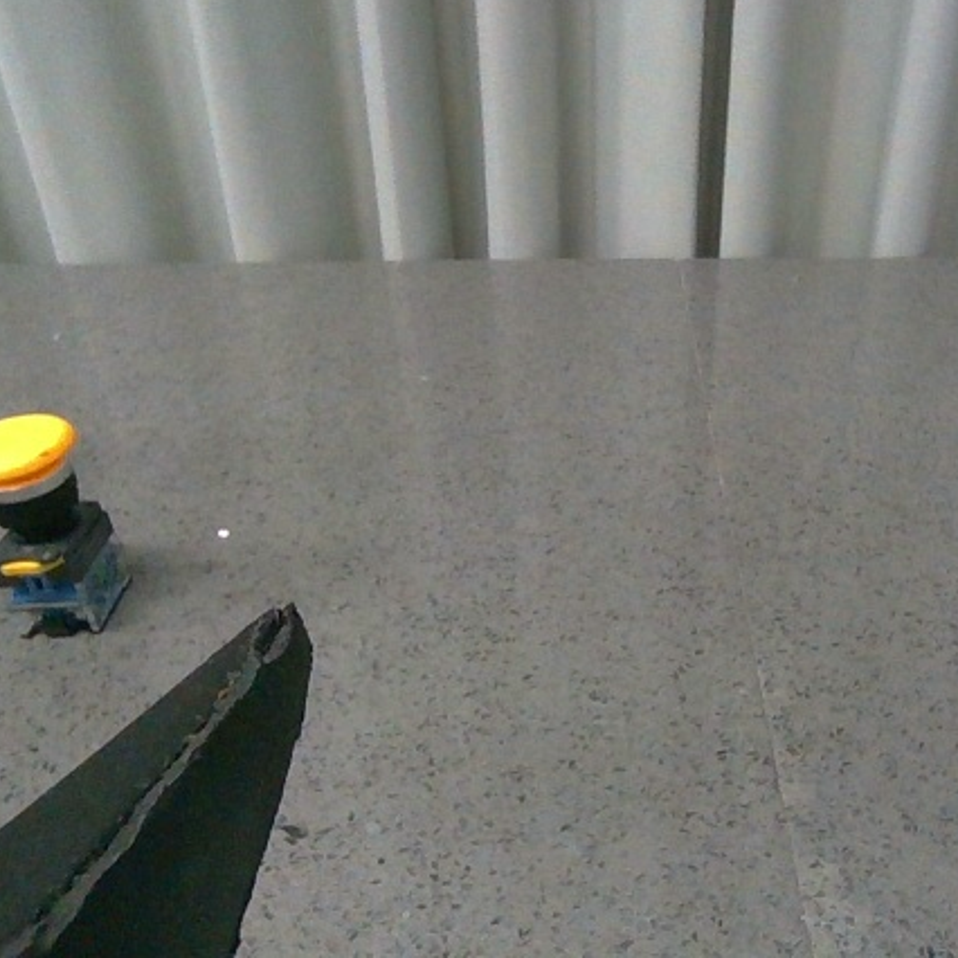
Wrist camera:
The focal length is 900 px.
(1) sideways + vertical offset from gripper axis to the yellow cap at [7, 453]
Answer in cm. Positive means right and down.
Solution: [-19.8, 8.8]
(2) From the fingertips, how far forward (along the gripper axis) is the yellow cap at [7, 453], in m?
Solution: 0.179
